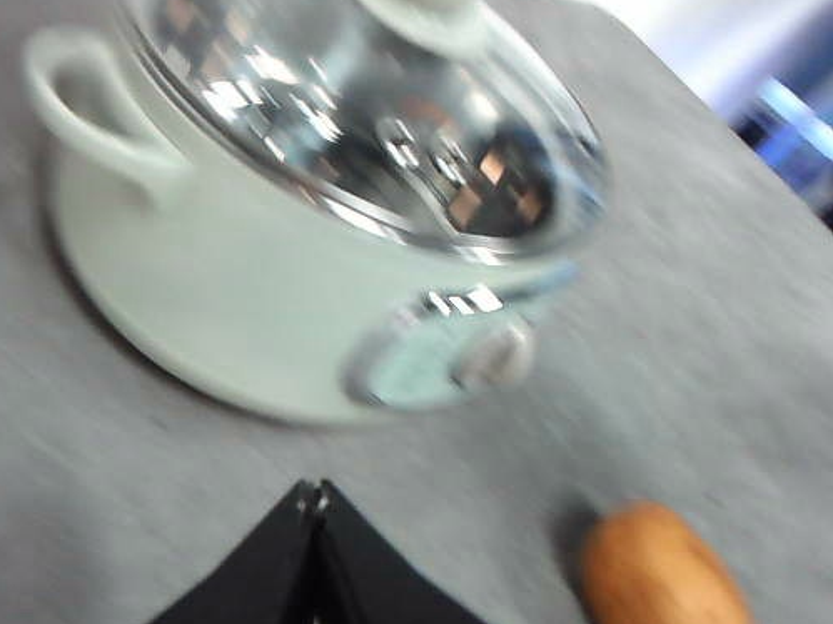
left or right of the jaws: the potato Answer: right
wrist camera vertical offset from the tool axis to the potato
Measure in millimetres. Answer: 147 down
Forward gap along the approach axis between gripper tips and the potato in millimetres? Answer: 167
